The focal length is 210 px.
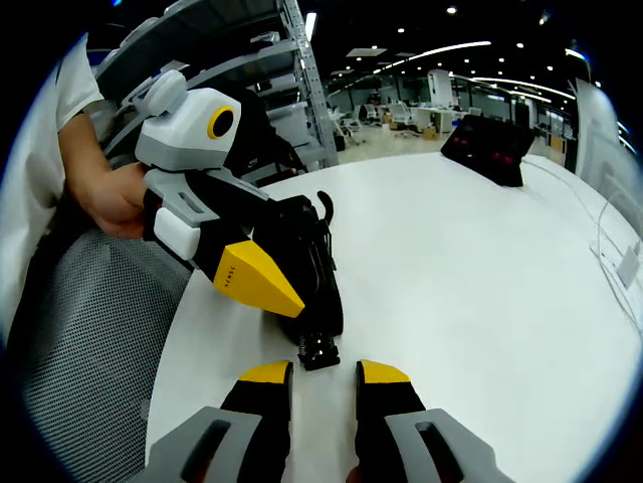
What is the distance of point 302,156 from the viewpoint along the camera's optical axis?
98.0 cm

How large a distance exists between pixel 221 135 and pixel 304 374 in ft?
0.560

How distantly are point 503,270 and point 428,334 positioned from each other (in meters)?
0.109

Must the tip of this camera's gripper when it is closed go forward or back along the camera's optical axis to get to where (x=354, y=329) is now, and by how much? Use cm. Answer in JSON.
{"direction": "forward", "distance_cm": 2.5}

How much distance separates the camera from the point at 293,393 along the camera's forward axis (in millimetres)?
120

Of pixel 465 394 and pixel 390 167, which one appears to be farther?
pixel 390 167

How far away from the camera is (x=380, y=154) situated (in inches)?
103.80

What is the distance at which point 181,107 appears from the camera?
0.081 m

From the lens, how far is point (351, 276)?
0.624 feet

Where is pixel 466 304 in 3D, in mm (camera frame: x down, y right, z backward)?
(39, 115, -140)

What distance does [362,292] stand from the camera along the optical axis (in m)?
0.174

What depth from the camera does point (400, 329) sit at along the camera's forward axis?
14.1cm

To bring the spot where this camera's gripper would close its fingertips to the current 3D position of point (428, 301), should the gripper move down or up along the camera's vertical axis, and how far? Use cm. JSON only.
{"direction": "up", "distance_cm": 2.5}

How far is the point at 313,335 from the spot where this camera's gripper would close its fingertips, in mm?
16

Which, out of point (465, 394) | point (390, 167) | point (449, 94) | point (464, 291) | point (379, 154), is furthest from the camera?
point (449, 94)

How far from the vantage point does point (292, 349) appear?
0.147 metres

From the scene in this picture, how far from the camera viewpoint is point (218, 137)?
4.35 inches

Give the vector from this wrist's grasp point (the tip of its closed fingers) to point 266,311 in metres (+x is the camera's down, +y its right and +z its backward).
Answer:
(-0.012, -0.055, -0.054)

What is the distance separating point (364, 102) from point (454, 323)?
6120 mm

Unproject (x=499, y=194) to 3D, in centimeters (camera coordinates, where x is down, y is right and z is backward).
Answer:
(-9.8, 28.2, -24.4)

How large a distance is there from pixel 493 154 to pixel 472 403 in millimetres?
425

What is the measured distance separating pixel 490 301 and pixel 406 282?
0.261ft

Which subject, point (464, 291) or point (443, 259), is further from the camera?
point (443, 259)

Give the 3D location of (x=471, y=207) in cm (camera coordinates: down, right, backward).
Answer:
(-6.4, 19.8, -23.0)

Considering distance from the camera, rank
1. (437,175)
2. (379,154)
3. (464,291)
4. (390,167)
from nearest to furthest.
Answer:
1. (464,291)
2. (437,175)
3. (390,167)
4. (379,154)

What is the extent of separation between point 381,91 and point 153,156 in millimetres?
6228
